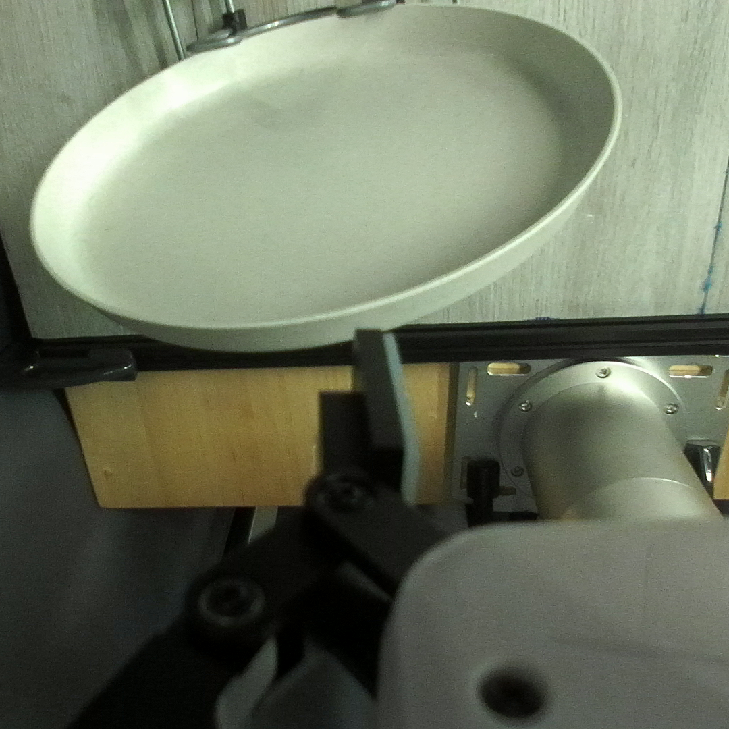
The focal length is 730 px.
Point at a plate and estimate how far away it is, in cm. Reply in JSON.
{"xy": [335, 177], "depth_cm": 33.7}
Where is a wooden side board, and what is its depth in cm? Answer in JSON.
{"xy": [214, 440], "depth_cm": 56.5}
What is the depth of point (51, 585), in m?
0.545
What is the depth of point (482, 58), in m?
0.364
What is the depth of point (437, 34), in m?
0.381
